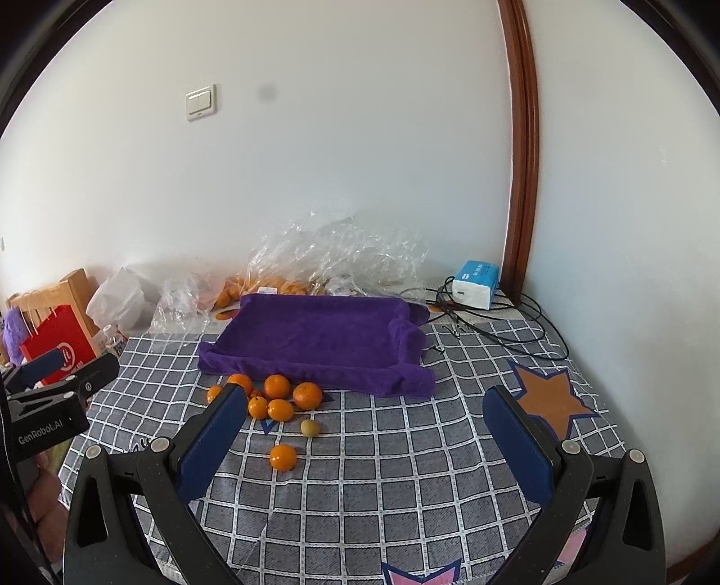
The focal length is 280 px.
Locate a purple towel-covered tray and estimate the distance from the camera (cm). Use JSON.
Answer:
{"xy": [323, 337], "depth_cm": 50.6}

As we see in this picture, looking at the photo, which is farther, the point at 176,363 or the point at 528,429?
the point at 176,363

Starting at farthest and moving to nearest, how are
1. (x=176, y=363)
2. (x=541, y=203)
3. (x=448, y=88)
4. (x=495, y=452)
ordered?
(x=541, y=203), (x=448, y=88), (x=176, y=363), (x=495, y=452)

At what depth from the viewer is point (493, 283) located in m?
0.578

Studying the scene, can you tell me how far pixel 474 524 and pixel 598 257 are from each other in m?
0.494

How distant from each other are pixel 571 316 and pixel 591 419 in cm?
26.1

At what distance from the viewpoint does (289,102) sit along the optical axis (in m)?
0.495

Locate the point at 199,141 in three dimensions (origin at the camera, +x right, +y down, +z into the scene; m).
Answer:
(-0.419, -0.415, 0.515)

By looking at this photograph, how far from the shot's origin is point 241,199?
0.604 m

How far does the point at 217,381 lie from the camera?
0.410 meters

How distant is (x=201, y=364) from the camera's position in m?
0.421

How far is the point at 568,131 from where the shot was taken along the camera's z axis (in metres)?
0.383

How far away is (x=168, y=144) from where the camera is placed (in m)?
0.501

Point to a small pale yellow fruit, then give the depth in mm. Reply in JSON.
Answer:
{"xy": [311, 428], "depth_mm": 327}

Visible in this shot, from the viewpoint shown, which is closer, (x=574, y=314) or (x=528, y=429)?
(x=528, y=429)

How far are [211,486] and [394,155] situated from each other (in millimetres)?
709

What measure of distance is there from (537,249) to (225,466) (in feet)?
2.547

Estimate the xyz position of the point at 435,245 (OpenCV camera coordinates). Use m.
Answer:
(0.180, -0.159, 0.688)

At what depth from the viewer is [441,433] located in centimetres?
32.5

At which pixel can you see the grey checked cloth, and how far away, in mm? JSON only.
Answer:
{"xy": [382, 472], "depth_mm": 283}

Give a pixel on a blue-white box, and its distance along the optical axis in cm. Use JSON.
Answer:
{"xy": [476, 284], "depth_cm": 56.1}
